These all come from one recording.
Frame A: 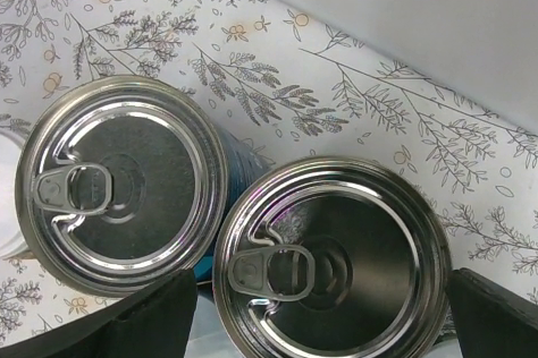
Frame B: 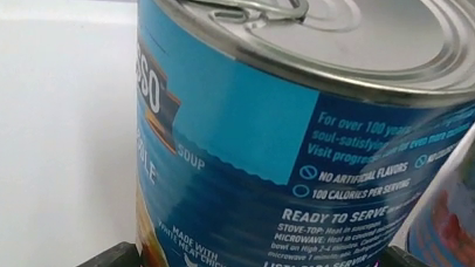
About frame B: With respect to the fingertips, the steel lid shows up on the right side of the frame.
